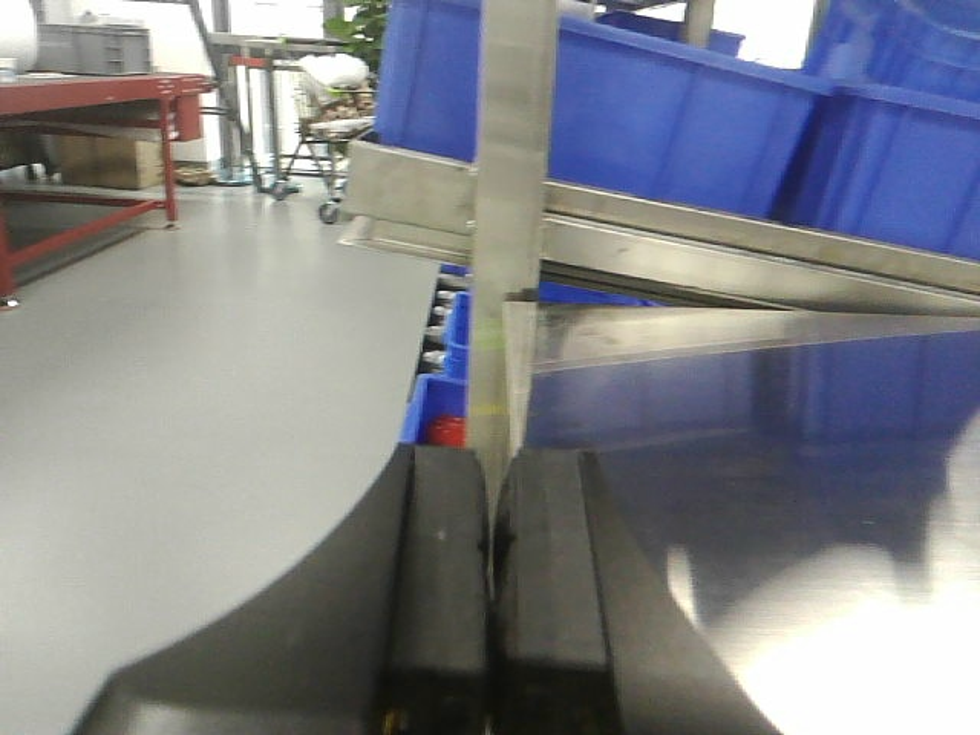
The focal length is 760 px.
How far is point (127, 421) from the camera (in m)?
1.90
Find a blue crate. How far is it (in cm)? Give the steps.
Position in the image: (893, 169)
Opposite edges: (882, 239), (912, 90)
Size in pixels = √((912 − 882)² + (239 − 90)²) = 152 px
True size ≈ 14.3 cm
Distance = focal length × true size ÷ size in pixels = 760 × 14.3 ÷ 152 = 71.5 cm
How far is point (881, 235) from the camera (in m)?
0.77
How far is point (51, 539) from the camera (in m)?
1.45
